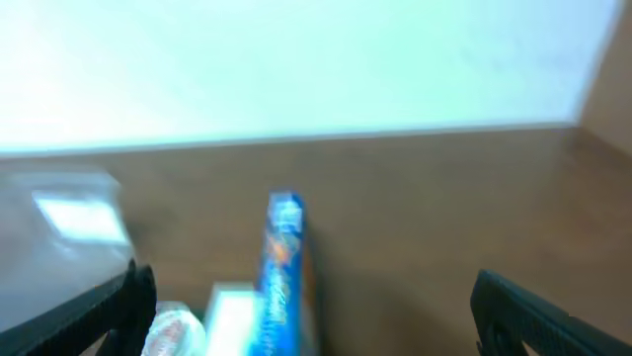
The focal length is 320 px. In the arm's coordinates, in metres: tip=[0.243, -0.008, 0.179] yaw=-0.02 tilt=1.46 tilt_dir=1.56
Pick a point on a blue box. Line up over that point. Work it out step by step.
Blue box: pixel (284, 258)
Going straight down, the gripper lands: below the image
Offset right in the image ≈ -0.027 m
Offset up in the image ≈ 0.100 m
Image right, in the arm's axes = (cos(yaw), sin(yaw)) = (cos(-0.02), sin(-0.02)) = (1.000, -0.020)
Image up, in the arm's axes = (-sin(yaw), cos(yaw)) = (0.020, 1.000)
Move = offset right × image right + offset up × image up = -0.027 × (1.000, -0.020) + 0.100 × (0.020, 1.000) = (-0.025, 0.101) m
Target = tip + move = (0.243, -0.008) + (-0.025, 0.101) = (0.218, 0.093) m
Distance to move = √((-0.025)² + 0.101²) = 0.104 m
Lined up before moving (within 0.02 m)? 0.104 ≥ 0.02, so no
